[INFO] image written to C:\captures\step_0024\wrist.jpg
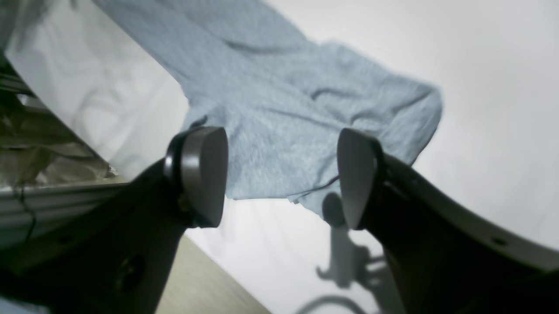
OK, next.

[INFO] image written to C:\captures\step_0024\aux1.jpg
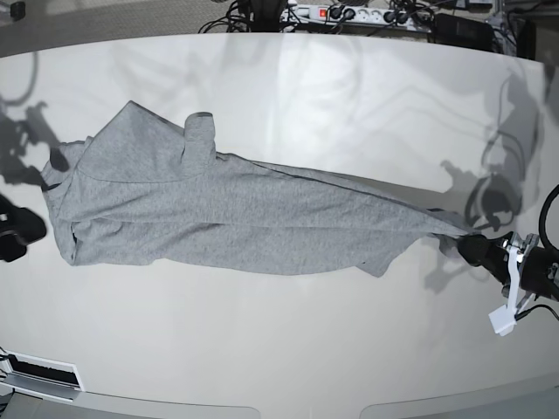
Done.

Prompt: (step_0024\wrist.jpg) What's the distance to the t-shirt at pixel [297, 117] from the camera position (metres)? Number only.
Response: 0.365

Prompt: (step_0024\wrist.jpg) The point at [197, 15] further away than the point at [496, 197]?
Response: yes

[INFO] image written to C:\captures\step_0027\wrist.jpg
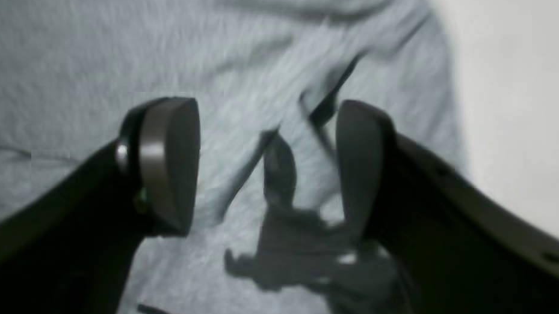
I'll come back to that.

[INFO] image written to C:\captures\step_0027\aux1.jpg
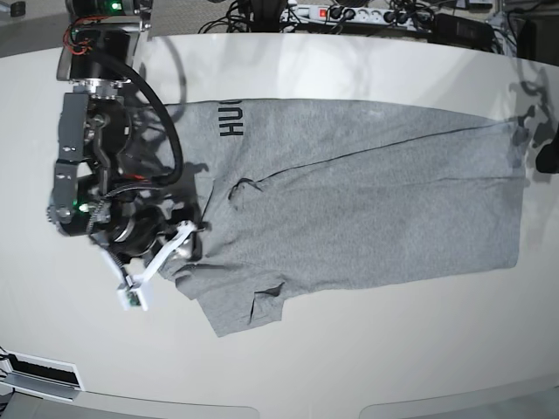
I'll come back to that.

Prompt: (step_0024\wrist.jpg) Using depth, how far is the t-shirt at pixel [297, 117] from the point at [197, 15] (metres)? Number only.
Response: 0.252

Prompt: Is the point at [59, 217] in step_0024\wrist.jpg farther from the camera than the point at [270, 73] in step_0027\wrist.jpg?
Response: yes

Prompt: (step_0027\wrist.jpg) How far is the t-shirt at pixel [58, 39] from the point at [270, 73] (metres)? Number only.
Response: 0.179

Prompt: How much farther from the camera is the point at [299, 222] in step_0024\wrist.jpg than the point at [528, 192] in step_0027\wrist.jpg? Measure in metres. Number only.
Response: 0.143

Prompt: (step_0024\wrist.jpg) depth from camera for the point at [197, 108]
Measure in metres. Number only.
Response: 0.399

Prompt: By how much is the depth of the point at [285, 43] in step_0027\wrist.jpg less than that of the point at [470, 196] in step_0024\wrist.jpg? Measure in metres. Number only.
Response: 0.071

